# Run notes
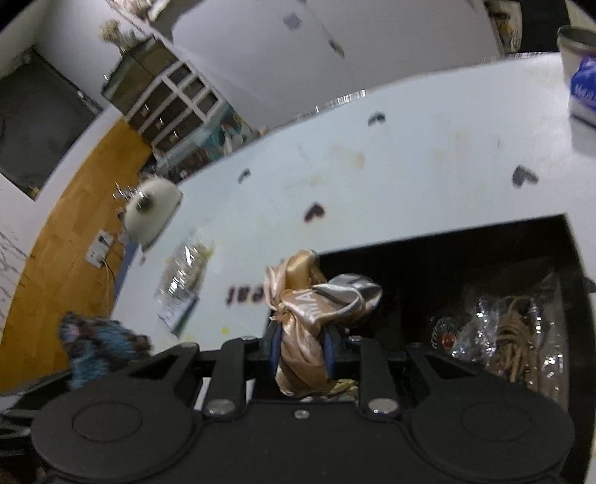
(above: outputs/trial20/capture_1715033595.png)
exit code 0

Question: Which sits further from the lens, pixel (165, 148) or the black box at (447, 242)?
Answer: pixel (165, 148)

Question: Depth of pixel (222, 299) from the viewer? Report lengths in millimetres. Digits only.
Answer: 352

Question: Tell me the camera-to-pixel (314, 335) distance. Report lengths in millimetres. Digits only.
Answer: 117

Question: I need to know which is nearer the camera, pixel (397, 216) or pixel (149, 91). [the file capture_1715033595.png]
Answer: pixel (397, 216)

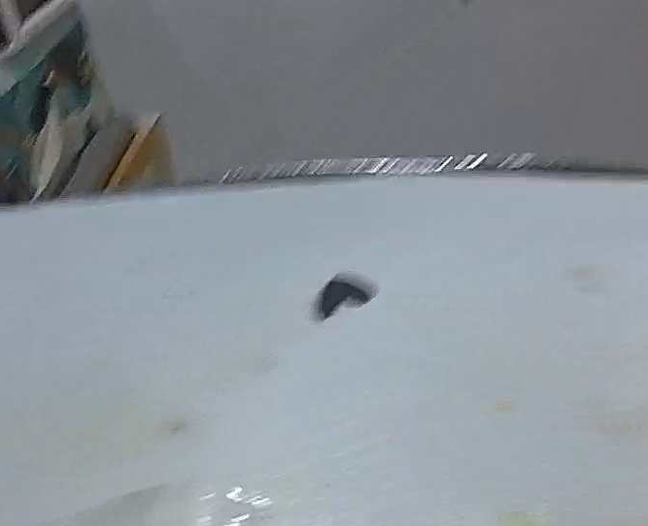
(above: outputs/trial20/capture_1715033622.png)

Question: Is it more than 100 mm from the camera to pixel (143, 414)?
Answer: yes

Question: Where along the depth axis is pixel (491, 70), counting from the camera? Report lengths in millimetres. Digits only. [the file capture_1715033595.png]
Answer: 266

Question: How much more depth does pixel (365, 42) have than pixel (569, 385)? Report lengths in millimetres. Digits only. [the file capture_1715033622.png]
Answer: 727

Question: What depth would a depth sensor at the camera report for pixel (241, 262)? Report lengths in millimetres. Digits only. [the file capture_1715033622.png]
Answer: 406

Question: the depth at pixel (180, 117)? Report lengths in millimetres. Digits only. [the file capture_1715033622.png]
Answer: 1149

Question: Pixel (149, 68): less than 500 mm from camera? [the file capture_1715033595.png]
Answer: no

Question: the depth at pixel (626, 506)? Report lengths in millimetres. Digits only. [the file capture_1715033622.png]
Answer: 254

